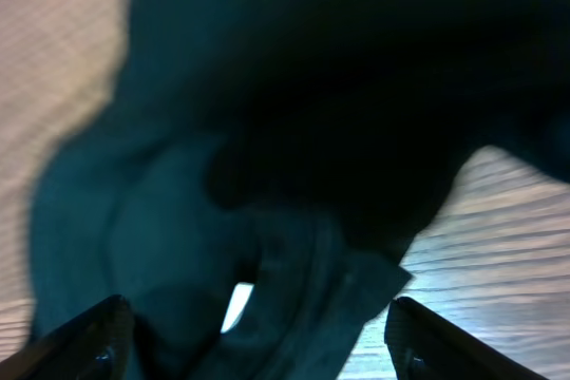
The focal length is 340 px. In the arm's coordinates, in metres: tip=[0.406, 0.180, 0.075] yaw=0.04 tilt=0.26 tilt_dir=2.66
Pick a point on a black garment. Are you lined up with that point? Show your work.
Black garment: pixel (258, 170)
Going straight down, the gripper lands at: (295, 214)
Error right in the image ~ -0.019 m
Error up in the image ~ 0.021 m
Image right, in the arm's axes = (cos(yaw), sin(yaw)) = (cos(0.04), sin(0.04)) = (0.999, 0.040)
Image up, in the arm's axes = (-sin(yaw), cos(yaw)) = (-0.040, 0.999)
Move = error right * image right + error up * image up = -0.019 * (0.999, 0.040) + 0.021 * (-0.040, 0.999) = (-0.020, 0.020) m
New position = tip + move = (0.406, 0.180) + (-0.020, 0.020) = (0.386, 0.200) m
Distance to move = sqrt((-0.020)**2 + 0.020**2) = 0.028 m
Lined up (within 0.02 m)? 0.028 >= 0.02, so no
